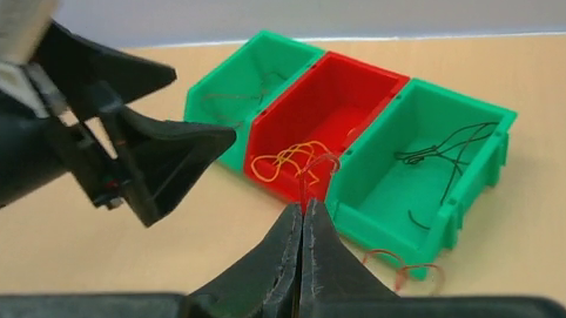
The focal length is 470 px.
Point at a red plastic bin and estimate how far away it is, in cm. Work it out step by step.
Location: (342, 92)
Edges: (256, 181), (366, 65)
Span in pixels = √((366 - 256)² + (181 - 65)²) = 160 px
Physical span ≈ 18.4 cm
Depth = focal length · physical span / span in pixels = 470 · 18.4 / 160 = 54.0 cm
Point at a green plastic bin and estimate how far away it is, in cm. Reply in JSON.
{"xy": [386, 203], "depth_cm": 49.5}
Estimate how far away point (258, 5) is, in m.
0.722
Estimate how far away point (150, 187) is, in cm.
27.2
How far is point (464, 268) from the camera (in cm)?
43.3
